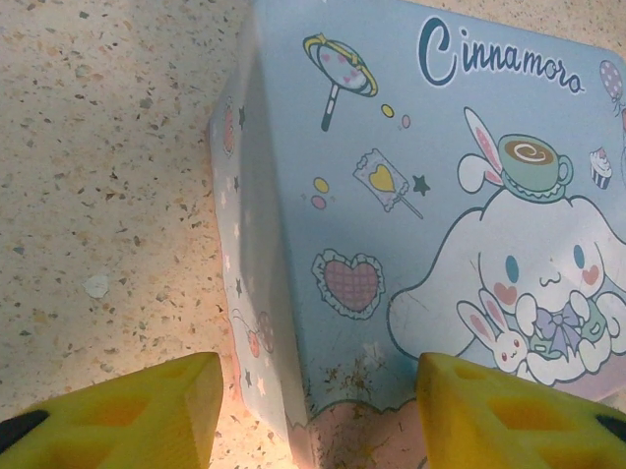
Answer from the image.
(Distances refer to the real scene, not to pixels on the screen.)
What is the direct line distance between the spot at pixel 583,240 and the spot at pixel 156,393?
0.14 metres.
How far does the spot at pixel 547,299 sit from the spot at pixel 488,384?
0.06 metres.
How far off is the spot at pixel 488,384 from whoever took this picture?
0.07 metres.
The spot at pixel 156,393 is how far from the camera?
0.07 metres.
